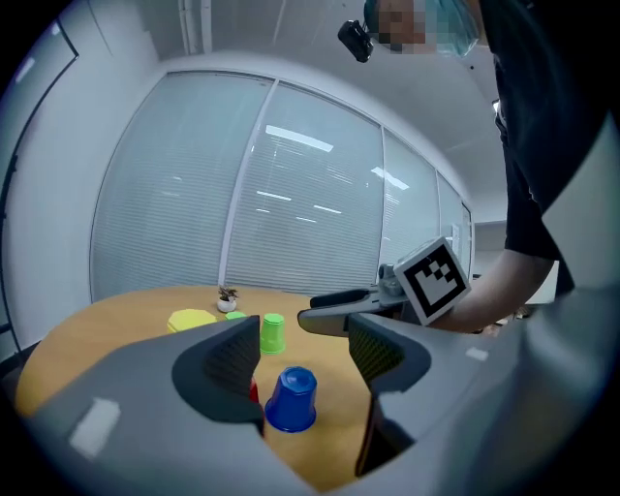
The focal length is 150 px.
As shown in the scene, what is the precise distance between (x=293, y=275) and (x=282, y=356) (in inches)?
24.21

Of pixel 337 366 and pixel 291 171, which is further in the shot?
pixel 291 171

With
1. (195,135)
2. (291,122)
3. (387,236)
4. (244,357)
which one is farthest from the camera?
(387,236)

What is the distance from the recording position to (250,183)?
2.653 feet

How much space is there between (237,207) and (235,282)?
1.418ft

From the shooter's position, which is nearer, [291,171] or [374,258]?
[291,171]

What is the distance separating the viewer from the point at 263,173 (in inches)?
32.76

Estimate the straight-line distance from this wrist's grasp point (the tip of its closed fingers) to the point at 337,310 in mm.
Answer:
48

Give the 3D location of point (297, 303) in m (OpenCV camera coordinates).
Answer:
(-0.044, 0.274, 0.659)

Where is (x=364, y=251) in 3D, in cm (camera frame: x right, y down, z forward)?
(43.7, 4.4, 106.7)

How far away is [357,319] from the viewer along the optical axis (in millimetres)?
83

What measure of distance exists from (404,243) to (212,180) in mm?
1596

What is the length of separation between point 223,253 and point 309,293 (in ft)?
1.89

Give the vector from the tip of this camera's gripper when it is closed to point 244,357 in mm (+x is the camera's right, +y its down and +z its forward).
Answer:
(-42, 8, -45)

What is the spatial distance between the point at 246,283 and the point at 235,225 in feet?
1.12

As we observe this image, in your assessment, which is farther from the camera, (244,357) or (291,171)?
(291,171)

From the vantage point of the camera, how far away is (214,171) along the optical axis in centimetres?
73.3

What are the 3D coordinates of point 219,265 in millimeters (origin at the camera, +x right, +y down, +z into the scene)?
(-492, 114, 745)

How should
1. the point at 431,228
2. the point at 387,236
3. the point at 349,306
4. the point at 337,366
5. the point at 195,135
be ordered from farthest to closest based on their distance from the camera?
1. the point at 431,228
2. the point at 387,236
3. the point at 195,135
4. the point at 337,366
5. the point at 349,306

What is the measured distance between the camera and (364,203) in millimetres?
1074

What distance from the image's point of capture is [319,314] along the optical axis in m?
0.15

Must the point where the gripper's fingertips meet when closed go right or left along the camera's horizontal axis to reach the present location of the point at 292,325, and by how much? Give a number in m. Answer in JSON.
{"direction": "left", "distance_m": 0.057}

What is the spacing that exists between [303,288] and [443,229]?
204.5 centimetres

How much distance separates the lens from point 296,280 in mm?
897

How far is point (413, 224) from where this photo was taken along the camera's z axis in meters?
1.29

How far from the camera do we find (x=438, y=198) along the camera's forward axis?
5.055 feet

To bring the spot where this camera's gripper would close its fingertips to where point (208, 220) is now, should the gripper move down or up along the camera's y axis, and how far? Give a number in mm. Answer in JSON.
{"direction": "up", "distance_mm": 196}
